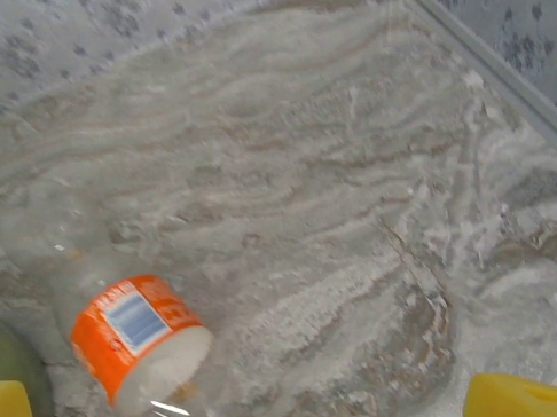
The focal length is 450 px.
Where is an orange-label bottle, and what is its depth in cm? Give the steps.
Position in the image: (138, 312)
Edges: (85, 365), (172, 290)
Size in pixels = sqrt((172 - 85)^2 + (365 - 290)^2) = 115 px
Real size ≈ 6.4 cm
Distance = focal length * real size / size in pixels = 450 * 6.4 / 115 = 25.0 cm
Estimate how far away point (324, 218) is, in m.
0.334
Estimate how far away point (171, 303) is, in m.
0.264
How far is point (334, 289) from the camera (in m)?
0.306
